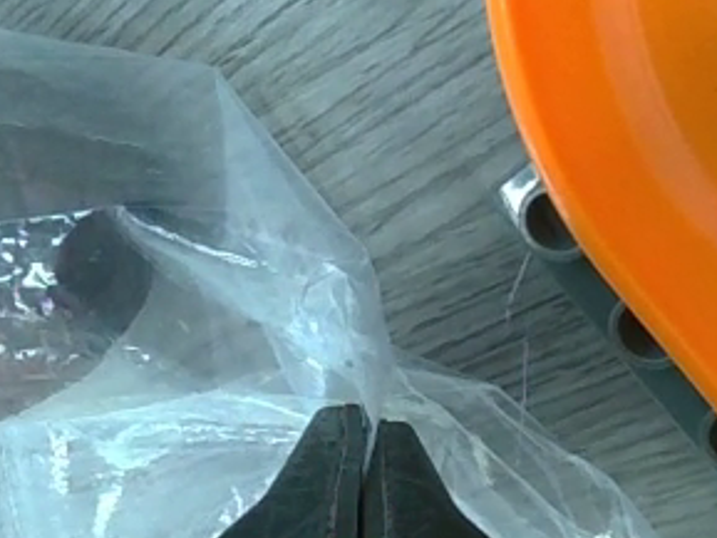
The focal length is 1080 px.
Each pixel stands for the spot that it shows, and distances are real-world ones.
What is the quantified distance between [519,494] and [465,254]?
1.31 inches

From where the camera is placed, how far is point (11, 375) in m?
0.166

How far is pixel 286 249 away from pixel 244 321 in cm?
1.3

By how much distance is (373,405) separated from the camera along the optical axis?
0.147 metres

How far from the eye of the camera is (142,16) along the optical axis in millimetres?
157

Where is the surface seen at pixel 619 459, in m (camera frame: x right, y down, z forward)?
(0.035, 0.026, 0.144)

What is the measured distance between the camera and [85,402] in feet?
0.551

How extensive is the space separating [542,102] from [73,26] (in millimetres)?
91

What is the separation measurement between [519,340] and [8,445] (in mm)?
87

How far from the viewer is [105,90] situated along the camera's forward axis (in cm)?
16.1

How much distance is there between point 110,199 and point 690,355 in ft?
0.298

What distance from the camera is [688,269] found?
100 mm

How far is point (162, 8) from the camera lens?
0.155 meters

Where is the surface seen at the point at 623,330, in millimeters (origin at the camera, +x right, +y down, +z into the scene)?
(30, 7, 122)

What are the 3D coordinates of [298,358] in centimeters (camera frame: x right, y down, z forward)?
(-0.9, 1.3, 15.5)

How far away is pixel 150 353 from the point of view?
0.163 meters

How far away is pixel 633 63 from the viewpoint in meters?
0.097
